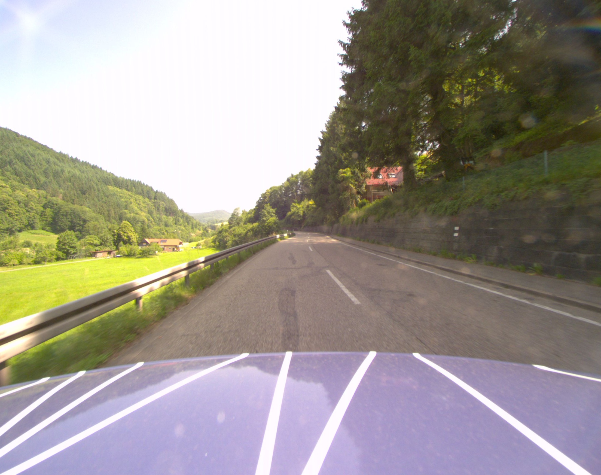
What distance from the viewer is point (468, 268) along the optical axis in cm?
937

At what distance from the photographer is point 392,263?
39.1 ft

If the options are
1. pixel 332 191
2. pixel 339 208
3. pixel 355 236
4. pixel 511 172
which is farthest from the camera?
pixel 339 208

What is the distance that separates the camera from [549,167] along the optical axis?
8.76m

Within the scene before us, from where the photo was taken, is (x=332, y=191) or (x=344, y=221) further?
(x=332, y=191)

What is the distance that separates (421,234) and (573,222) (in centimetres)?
706

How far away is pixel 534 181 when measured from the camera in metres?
8.26

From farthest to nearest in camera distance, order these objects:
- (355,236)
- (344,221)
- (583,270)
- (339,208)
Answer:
(339,208), (344,221), (355,236), (583,270)

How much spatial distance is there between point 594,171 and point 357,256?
30.8 feet

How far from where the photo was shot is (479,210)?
31.2 feet

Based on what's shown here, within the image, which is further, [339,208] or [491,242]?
[339,208]

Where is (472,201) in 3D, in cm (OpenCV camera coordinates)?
(680, -144, 1016)

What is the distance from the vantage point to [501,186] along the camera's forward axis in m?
9.56

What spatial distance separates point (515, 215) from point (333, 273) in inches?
237

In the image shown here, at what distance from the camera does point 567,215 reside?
21.3 feet

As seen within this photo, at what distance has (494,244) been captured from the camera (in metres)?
8.68

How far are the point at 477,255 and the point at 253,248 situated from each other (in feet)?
38.2

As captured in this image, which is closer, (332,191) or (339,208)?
(332,191)

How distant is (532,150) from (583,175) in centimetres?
2125

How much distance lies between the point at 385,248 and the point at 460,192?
22.8ft

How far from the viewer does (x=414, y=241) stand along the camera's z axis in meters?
14.2

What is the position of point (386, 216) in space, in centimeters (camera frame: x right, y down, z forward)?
(655, -161, 1939)

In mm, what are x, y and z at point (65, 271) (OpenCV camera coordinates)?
(-71610, 10321, 72446)
